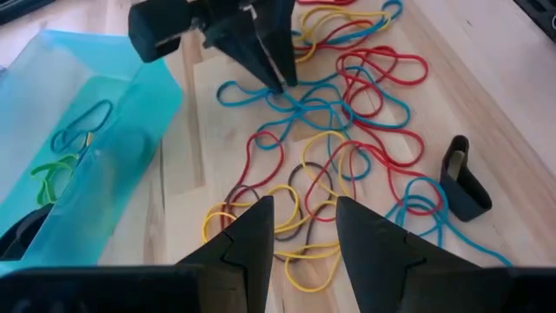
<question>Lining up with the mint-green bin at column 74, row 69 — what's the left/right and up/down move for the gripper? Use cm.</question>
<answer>28.4 centimeters to the left and 4.1 centimeters up</answer>
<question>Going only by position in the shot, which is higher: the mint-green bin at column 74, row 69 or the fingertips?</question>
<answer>The mint-green bin at column 74, row 69</answer>
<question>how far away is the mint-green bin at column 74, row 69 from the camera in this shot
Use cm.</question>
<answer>About 36.7 centimeters</answer>
